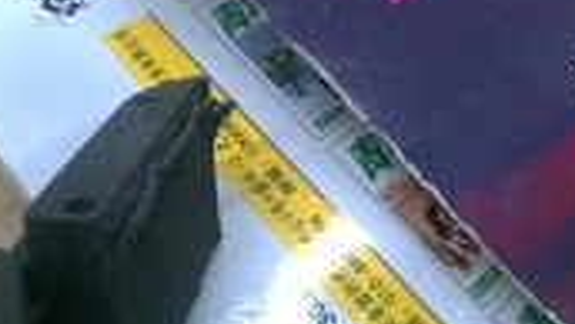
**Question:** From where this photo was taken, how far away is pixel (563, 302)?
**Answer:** Around 0.100m.

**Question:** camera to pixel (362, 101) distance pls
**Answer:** Looks like 0.109m.

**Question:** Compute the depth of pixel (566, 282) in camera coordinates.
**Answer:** About 0.099m.

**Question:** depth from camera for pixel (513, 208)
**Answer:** Depth: 0.104m.

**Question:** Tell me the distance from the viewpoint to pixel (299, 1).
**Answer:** The depth is 0.111m.

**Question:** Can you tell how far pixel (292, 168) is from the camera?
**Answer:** That's 0.115m.

